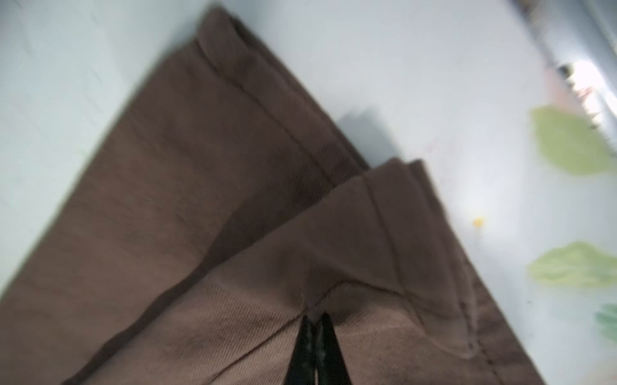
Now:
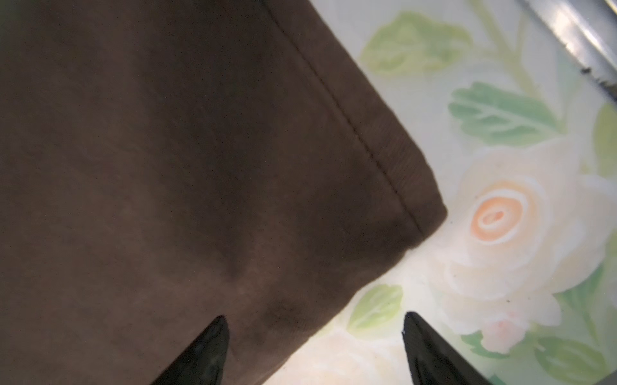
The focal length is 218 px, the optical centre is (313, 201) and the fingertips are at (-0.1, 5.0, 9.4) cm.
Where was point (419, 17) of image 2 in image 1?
[589, 246]
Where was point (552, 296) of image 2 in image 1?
out of view
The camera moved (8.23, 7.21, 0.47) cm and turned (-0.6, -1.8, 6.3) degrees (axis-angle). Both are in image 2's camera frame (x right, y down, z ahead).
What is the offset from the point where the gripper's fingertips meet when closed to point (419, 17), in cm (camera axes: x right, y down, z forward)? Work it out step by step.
Match in image 1: (589, 246)
Lens distortion: small
With the camera's turn undone = (589, 246) rotated by (0.6, 1.8, -6.3) degrees = (611, 213)
Parallax in y = 213 - 17 = 196 px
Pixels from centre = 213 - 201 = 12 px
Depth = (focal length * move down - pixels from centre * move ahead) / parallax = (218 * 7.21 - 12 * 0.47) / 196 = (1571.78 - 5.64) / 196 = 1566.14 / 196 = 8.0 cm
Right of the camera ≈ 3.9 cm
Down from the camera ≈ -6.3 cm
From the fingertips = (right, down, depth) - fingertips = (3.9, -6.3, 8.0) - (-0.1, 5.0, 9.4) = (4.0, -11.3, -1.4) cm
Between the fingers? no
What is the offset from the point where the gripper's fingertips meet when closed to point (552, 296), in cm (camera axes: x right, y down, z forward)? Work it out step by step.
Match in image 1: out of view, so can't triangulate
Estimated depth ≈ 11.3 cm
Right of the camera ≈ 12.4 cm
Down from the camera ≈ 4.6 cm
From the fingertips = (right, down, depth) - fingertips = (12.4, 4.6, 11.3) - (-0.1, 5.0, 9.4) = (12.5, -0.4, 1.9) cm
Between the fingers? no
